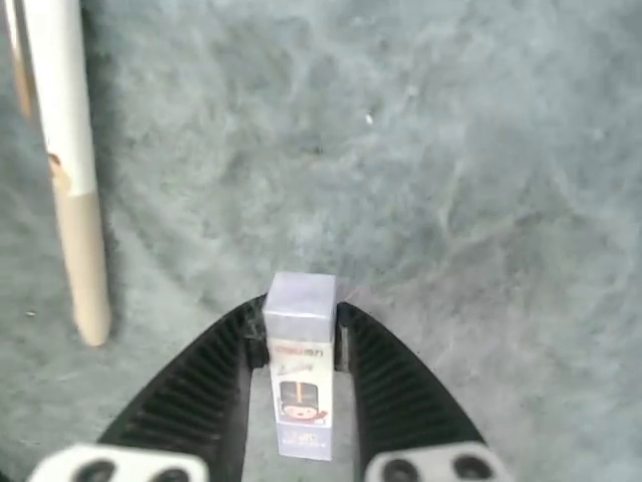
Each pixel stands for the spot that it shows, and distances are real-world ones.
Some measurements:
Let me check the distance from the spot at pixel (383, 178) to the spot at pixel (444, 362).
73mm.

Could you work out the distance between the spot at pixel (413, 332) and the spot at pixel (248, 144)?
82mm.

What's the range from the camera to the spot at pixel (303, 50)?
110mm.

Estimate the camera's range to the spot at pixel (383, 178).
125mm.

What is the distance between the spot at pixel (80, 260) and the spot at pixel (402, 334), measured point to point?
106mm.

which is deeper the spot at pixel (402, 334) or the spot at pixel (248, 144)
The spot at pixel (402, 334).

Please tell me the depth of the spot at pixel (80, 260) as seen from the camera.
142mm.

